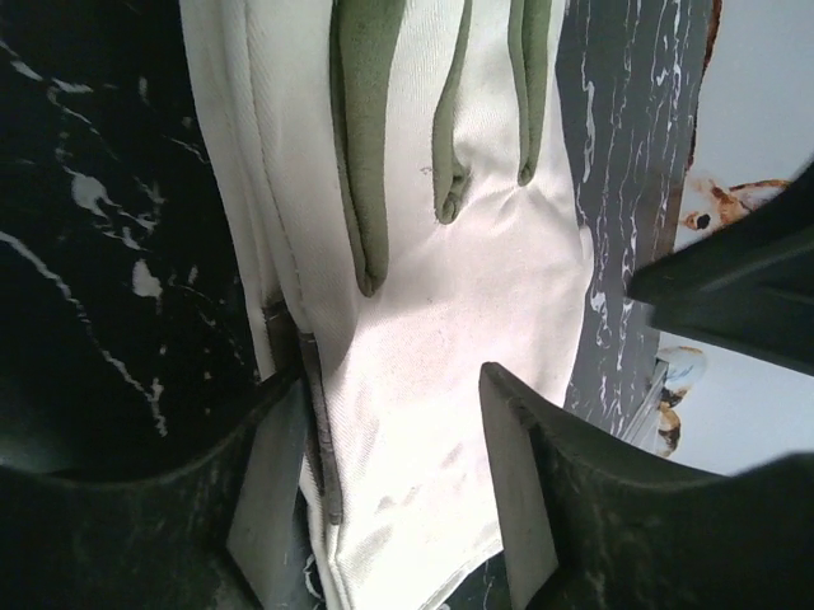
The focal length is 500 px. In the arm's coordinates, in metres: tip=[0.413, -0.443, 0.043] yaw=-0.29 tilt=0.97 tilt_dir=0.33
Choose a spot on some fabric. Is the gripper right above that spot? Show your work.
Fabric: pixel (455, 272)
Spot straight below the gripper: (381, 366)
Gap right in the image ≈ 0.035 m
Gap up in the image ≈ 0.022 m
Image right, in the arm's axes = (cos(yaw), sin(yaw)) = (cos(-0.29), sin(-0.29)) = (0.958, -0.286)
Image up, in the arm's axes = (-sin(yaw), cos(yaw)) = (0.286, 0.958)
Move = gap right * image right + gap up * image up = 0.035 * (0.958, -0.286) + 0.022 * (0.286, 0.958) = (0.040, 0.011) m
Target = tip + move = (0.413, -0.443) + (0.040, 0.011) = (0.453, -0.432) m
Length of the move = sqrt(0.040^2 + 0.011^2) = 0.041 m
Lined up (within 0.02 m)? 0.041 >= 0.02, so no
